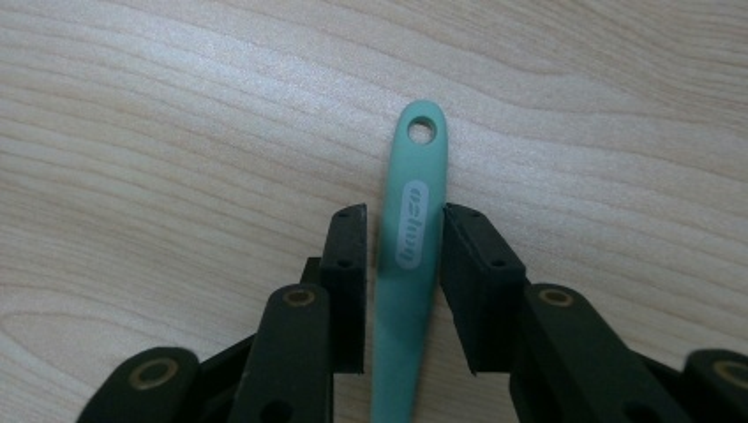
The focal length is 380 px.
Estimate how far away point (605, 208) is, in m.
0.113
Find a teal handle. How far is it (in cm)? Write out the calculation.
Location: (417, 175)
Edge pixels: (377, 259), (437, 265)
Size in pixels = sqrt((437 - 377)**2 + (265 - 259)**2) = 60 px
True size ~ 1.5 cm
Depth = focal length * true size / size in pixels = 380 * 1.5 / 60 = 9.5 cm
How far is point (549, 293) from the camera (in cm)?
7.0
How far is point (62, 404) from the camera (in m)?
0.124
